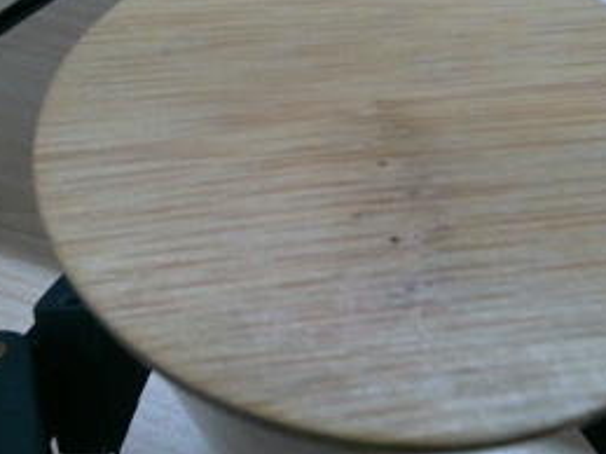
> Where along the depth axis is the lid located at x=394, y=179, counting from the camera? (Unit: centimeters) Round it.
It's about 7 centimeters away.
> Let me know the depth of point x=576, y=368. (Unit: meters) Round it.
Close to 0.06 meters.
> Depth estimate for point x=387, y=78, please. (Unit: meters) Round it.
The depth is 0.08 meters.
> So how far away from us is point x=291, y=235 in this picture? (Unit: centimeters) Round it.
Around 6 centimeters.
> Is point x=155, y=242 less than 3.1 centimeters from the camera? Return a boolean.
False
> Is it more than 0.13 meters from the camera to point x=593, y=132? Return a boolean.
False
